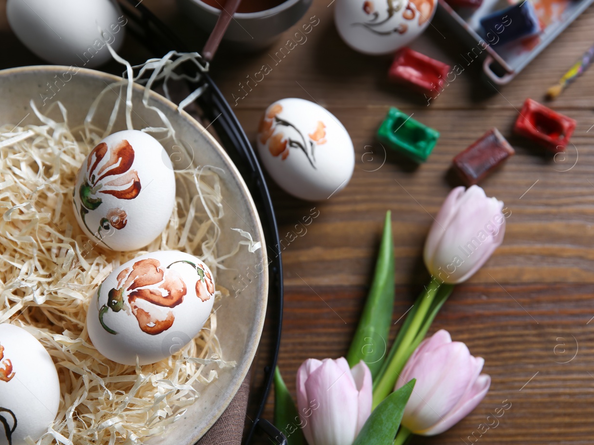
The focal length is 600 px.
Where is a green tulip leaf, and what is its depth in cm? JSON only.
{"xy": [377, 308], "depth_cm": 26.3}
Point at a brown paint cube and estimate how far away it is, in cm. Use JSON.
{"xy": [482, 157], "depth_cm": 27.5}
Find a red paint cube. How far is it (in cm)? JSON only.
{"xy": [544, 126], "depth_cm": 28.4}
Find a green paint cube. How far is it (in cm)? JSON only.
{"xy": [407, 135], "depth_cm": 27.7}
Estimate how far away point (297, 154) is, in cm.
24.5
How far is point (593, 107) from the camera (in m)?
0.288
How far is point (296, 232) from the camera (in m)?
0.271
